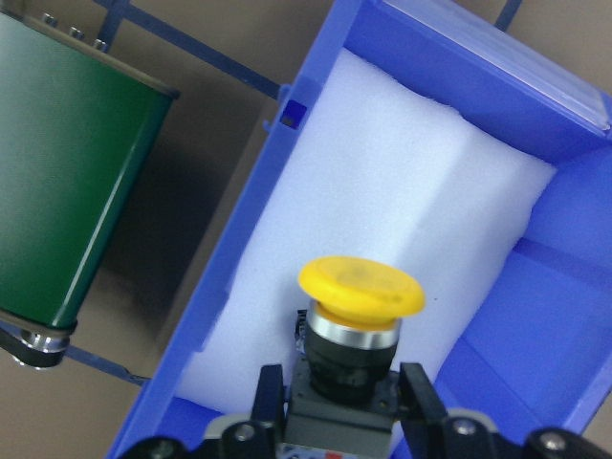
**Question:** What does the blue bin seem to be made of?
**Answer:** Plastic

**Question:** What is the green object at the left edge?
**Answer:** It looks like part of a conveyor belt with a green surface.

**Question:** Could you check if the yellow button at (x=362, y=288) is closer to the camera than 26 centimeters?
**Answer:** Yes.

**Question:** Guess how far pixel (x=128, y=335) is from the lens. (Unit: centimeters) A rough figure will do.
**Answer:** 33

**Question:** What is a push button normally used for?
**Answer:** Pressing to operate a machine or circuit

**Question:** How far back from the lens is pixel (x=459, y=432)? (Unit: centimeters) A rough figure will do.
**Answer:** 11

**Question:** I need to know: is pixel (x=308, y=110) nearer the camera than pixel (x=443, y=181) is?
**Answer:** Yes.

